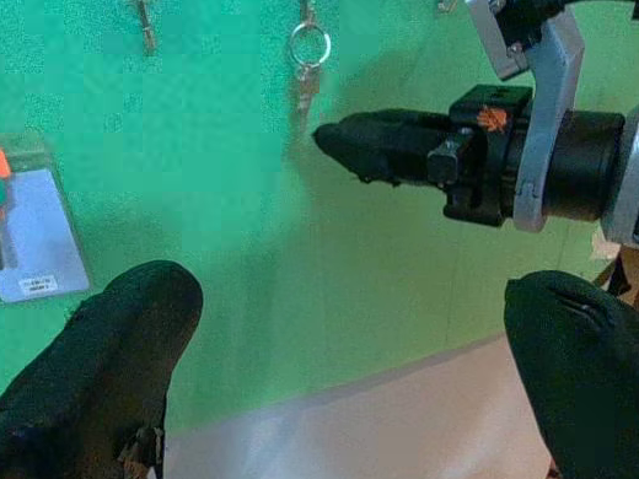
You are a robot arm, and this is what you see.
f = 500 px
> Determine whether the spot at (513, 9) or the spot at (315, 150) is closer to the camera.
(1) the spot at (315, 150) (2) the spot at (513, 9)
2
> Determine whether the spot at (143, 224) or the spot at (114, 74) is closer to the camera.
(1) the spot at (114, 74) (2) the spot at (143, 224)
1
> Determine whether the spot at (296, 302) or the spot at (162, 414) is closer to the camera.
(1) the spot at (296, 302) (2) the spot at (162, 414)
2
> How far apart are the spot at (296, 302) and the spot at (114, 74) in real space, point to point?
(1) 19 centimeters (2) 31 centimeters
1
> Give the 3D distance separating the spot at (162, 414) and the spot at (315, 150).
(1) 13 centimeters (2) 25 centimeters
2
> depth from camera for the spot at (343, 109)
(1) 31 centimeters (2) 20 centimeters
1
